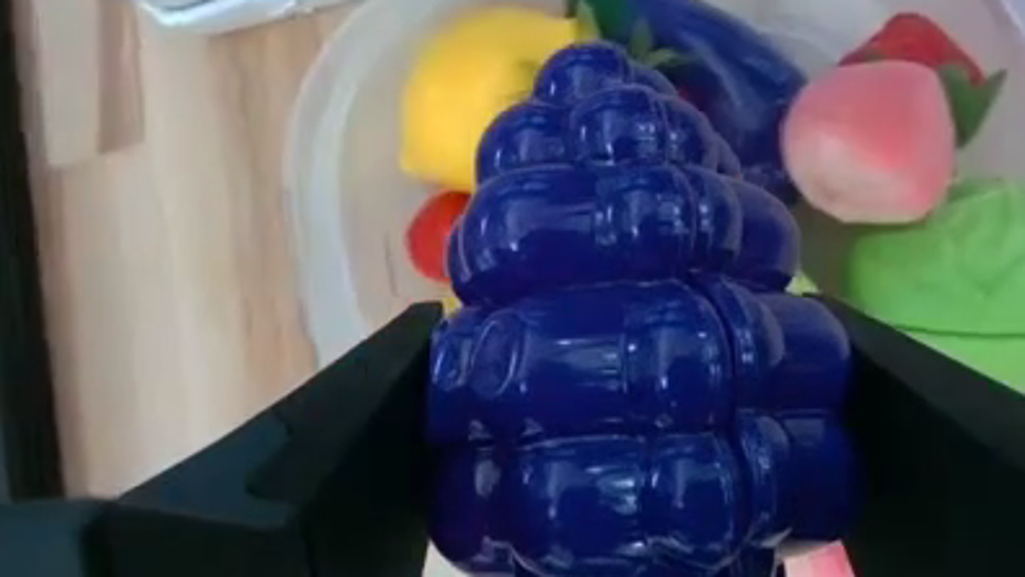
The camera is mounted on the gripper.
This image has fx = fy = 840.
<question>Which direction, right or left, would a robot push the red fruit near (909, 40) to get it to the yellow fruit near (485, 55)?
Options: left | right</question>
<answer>left</answer>
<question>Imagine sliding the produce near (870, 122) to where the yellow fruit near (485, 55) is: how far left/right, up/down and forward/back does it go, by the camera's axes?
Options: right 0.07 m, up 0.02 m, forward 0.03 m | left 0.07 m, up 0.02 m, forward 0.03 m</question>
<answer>left 0.07 m, up 0.02 m, forward 0.03 m</answer>
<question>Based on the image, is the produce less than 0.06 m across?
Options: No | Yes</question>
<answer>Yes</answer>
